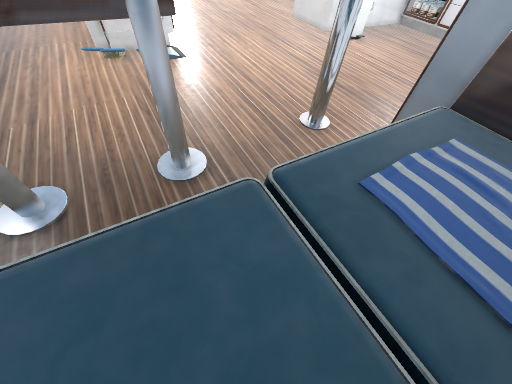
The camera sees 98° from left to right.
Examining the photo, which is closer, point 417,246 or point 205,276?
point 205,276

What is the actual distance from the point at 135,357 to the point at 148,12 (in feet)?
2.406

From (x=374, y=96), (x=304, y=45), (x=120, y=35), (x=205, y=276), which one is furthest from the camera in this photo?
(x=304, y=45)

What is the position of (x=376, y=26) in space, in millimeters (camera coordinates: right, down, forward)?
(1481, -2034, 2749)

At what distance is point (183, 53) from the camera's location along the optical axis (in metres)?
1.834

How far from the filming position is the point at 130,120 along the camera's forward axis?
3.986 feet

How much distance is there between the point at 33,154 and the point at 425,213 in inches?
56.78

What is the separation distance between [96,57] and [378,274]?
2.239m

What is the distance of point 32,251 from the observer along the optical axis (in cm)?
73.3

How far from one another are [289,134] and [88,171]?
3.191ft

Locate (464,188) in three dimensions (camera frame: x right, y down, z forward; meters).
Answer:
(0.365, -0.006, 0.392)

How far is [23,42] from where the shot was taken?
1.761 metres

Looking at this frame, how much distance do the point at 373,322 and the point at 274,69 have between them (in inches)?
73.22

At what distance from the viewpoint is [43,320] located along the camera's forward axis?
0.761ft

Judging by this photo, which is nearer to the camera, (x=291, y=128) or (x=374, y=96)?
(x=291, y=128)

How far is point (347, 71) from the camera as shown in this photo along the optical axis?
1.826m

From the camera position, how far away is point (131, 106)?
1300 millimetres

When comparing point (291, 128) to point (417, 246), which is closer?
point (417, 246)

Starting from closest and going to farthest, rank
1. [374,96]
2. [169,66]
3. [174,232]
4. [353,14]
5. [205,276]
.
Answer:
[205,276]
[174,232]
[169,66]
[353,14]
[374,96]

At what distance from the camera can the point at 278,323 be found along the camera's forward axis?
245 millimetres

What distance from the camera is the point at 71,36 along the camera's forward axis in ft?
6.244

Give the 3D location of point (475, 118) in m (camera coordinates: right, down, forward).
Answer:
(0.551, -0.184, 0.561)

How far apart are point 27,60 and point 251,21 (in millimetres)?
2085
